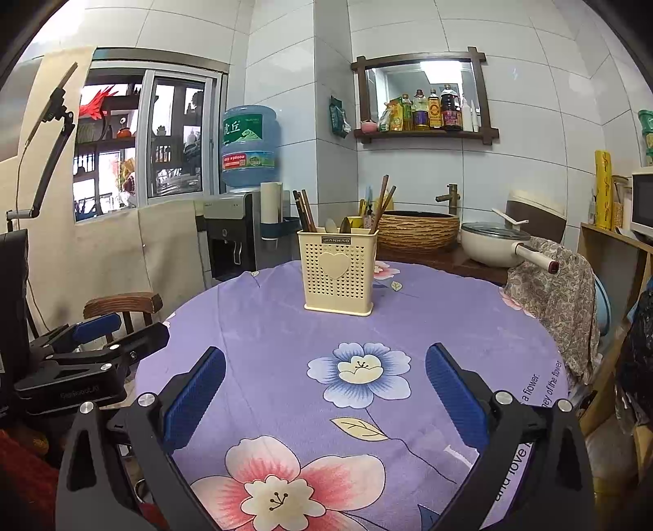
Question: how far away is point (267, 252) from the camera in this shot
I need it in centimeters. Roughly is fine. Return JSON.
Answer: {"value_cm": 109}

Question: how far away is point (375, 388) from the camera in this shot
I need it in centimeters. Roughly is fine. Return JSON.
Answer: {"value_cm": 28}

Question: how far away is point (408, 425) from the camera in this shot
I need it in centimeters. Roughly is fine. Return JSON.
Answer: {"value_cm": 22}

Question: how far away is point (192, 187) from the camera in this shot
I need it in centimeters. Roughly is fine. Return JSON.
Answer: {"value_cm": 110}

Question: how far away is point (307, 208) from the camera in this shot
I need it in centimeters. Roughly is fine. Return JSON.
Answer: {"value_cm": 49}

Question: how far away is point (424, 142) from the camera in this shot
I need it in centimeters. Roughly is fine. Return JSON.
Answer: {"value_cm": 110}

